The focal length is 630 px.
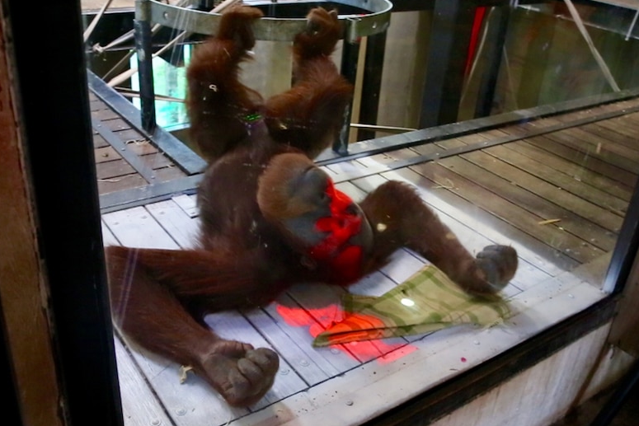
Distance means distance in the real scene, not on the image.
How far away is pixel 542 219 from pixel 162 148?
0.86 m

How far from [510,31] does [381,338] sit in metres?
1.33

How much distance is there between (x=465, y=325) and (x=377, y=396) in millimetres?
256

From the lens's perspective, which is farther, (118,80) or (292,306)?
(292,306)

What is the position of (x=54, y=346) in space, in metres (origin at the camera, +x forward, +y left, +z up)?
(0.53, 0.22, -0.11)

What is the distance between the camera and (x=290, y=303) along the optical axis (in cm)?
105

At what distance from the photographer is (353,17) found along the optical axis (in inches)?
48.1

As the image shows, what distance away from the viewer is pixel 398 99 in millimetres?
1791

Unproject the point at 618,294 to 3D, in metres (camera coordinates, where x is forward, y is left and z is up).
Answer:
(1.20, -0.57, -0.16)

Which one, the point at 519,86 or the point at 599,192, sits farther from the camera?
the point at 519,86

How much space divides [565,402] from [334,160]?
69 cm

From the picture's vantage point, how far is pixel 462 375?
955 millimetres

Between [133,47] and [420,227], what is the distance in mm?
617

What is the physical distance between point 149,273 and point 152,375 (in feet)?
0.50

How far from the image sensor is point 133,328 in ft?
2.74

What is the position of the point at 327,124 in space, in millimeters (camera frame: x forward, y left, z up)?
(1266, -17, 180)

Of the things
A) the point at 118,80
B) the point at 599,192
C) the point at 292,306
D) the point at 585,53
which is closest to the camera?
the point at 118,80

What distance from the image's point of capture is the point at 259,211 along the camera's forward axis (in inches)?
39.5

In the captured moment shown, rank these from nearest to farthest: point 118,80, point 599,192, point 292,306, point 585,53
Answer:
point 118,80 → point 292,306 → point 599,192 → point 585,53

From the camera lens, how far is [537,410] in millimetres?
1190

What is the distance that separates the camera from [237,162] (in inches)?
41.7

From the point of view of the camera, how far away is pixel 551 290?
3.85 ft

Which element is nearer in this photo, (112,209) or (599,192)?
(112,209)
